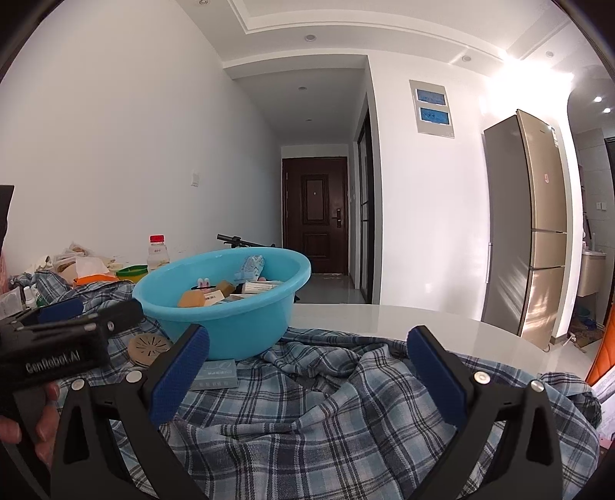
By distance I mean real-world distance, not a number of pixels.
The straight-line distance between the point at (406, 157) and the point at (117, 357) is 5.7 ft.
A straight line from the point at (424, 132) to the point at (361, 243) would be 6.4 ft long.
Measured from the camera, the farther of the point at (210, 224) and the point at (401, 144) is the point at (210, 224).
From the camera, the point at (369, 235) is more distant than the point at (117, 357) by 7.8 ft.
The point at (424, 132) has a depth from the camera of 4.5 ft.
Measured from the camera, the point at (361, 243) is 10.5 ft away.
